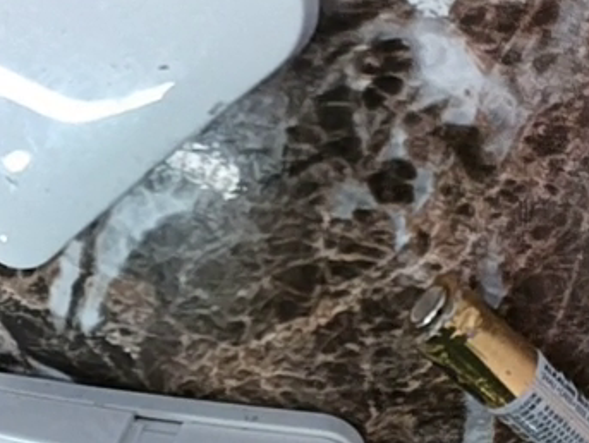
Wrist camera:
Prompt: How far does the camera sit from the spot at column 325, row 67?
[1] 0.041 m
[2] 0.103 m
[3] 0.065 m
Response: 3

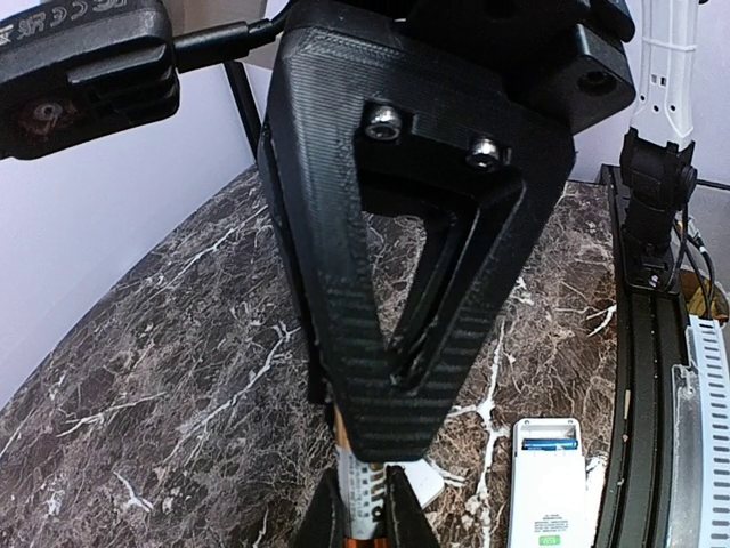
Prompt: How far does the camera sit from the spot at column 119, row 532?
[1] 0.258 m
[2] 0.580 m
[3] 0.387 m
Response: 1

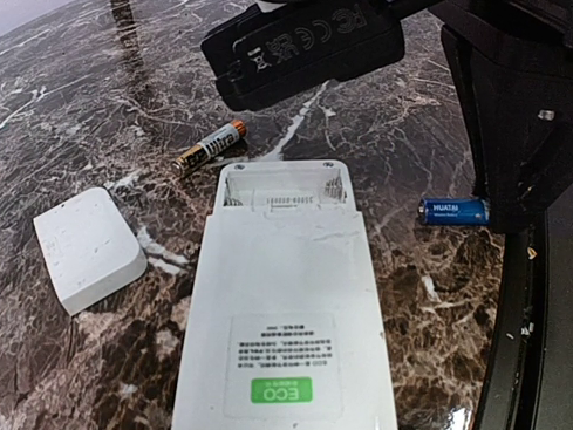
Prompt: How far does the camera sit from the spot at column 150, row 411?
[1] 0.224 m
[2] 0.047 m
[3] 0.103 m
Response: 3

